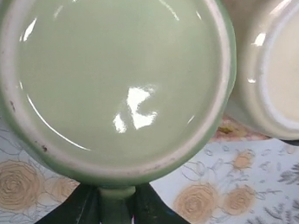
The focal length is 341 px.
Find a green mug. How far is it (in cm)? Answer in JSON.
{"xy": [114, 53], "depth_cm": 10.2}
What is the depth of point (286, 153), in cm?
29.4
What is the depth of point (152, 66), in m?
0.105
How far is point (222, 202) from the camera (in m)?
0.293
